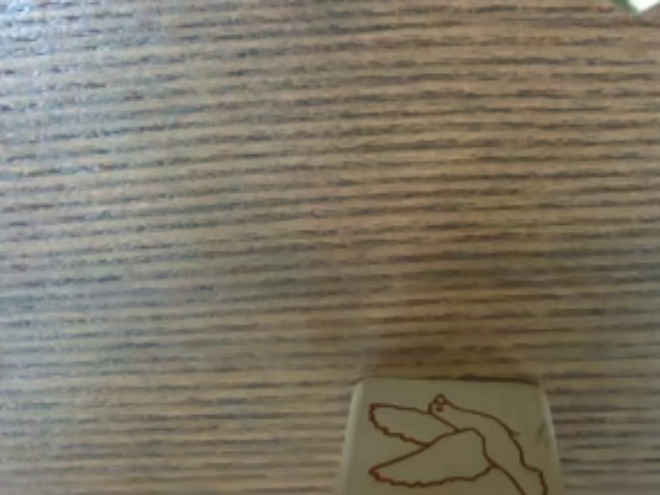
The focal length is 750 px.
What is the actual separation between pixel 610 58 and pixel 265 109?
0.148ft

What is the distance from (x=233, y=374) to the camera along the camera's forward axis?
4.75 inches

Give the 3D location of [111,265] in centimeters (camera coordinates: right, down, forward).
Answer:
(-3.1, 0.3, 11.6)

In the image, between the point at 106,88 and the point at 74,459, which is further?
the point at 74,459

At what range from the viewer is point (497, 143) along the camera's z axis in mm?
99

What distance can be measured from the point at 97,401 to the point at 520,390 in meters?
0.068

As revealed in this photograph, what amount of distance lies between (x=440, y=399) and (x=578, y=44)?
5.3 centimetres

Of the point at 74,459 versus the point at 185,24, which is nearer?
the point at 185,24

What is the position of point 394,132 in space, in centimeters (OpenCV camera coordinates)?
(0.9, -1.5, 10.1)

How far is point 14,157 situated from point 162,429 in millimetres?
48

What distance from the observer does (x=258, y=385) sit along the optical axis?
4.75 inches

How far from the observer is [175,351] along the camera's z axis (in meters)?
0.120

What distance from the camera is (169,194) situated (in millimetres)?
110

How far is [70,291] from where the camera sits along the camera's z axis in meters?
0.119

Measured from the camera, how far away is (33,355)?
0.409 feet

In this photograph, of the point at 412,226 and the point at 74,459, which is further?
the point at 74,459

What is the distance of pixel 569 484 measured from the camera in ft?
0.394

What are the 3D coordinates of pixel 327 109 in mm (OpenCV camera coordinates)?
(0, -18, 101)

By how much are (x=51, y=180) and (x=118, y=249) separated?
0.013 m

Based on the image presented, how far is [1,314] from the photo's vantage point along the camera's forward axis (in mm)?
122

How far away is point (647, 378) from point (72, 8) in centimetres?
9.5
